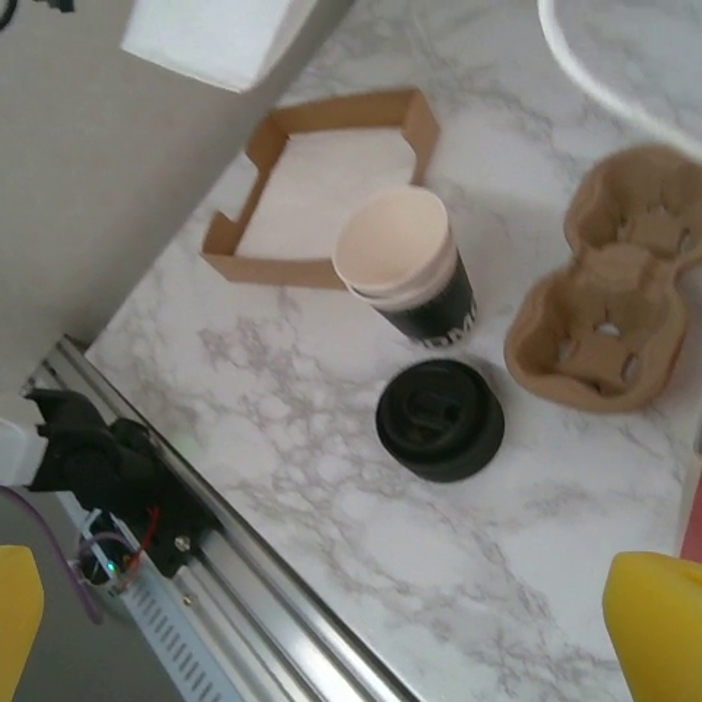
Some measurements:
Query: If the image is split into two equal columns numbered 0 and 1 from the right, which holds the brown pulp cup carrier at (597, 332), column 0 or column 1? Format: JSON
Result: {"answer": "column 0"}
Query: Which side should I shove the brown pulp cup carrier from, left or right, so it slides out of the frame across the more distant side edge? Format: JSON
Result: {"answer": "right"}
